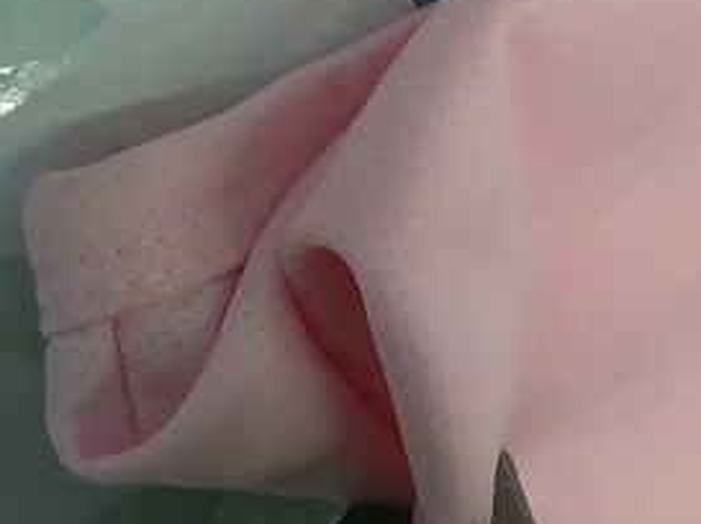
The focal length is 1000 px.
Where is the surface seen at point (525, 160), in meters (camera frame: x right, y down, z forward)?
(0.021, -0.012, 0.117)

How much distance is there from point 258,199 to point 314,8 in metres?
0.022

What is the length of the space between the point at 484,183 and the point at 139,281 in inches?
1.43

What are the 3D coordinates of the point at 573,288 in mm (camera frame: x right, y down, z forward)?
(30, 4, 133)

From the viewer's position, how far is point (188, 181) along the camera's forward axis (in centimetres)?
10.5

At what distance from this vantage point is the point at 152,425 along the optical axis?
0.358ft

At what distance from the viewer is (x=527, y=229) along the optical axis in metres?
0.120

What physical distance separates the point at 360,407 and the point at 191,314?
0.86 inches

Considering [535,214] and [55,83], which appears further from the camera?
[535,214]

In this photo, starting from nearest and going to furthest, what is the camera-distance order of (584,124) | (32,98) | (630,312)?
1. (32,98)
2. (584,124)
3. (630,312)

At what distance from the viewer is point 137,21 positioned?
101 mm

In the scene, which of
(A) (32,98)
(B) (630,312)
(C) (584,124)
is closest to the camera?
(A) (32,98)

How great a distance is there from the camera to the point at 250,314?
0.106 meters

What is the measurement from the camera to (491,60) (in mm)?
105

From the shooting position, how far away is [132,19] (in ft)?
0.331

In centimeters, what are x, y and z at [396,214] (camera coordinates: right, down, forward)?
(0.5, -0.5, 9.9)

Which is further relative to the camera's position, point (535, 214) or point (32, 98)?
point (535, 214)

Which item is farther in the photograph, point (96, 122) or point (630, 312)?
point (630, 312)

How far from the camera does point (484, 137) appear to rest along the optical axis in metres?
0.105

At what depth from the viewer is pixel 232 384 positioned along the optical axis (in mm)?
106

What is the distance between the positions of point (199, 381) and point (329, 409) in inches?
0.60
